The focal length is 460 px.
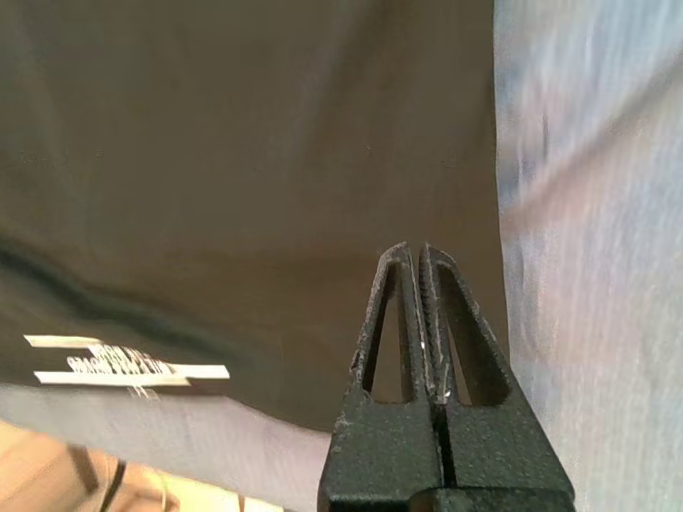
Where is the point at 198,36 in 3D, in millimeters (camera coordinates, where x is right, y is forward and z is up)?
(-55, 182, 85)

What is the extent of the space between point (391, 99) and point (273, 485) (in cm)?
27.4

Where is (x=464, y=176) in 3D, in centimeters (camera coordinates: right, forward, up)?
(4.6, 16.9, 3.0)

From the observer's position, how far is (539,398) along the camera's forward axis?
20.1cm

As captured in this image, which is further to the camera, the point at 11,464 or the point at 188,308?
the point at 11,464

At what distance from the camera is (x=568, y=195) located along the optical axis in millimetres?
169

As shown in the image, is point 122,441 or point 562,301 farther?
point 122,441

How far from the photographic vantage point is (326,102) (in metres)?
0.172

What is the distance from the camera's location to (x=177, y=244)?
0.224 meters

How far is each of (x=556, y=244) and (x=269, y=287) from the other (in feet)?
0.423

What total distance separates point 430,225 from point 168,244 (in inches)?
4.97

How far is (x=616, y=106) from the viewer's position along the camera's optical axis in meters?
0.152

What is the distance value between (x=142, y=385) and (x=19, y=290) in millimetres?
89

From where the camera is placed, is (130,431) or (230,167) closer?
(230,167)

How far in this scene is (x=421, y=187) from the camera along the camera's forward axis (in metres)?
0.173

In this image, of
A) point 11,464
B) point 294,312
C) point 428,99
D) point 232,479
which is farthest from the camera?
point 11,464

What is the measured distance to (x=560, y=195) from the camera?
0.171 m

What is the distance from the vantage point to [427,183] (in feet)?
0.564

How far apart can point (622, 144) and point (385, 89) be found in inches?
3.44

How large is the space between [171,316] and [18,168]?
0.106 m

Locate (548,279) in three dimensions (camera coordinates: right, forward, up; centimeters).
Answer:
(8.5, 18.3, -1.0)

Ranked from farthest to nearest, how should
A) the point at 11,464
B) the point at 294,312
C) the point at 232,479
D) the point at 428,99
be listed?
1. the point at 11,464
2. the point at 232,479
3. the point at 294,312
4. the point at 428,99

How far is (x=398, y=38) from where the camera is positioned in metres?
0.163
